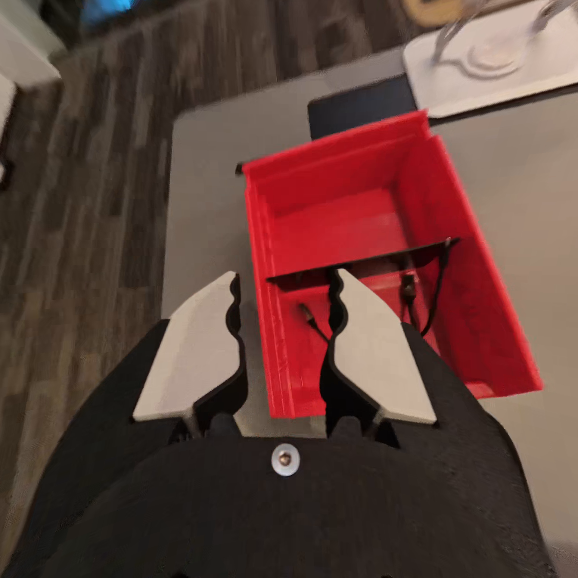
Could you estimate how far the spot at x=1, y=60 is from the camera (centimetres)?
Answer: 196.8 cm
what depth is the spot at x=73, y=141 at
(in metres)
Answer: 1.808 m
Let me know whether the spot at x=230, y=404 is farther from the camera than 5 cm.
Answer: yes
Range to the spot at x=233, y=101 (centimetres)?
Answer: 47.2 cm
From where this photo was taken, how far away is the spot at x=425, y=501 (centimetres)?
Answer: 4.4 cm
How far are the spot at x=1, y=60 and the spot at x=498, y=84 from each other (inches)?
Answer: 136.2 in
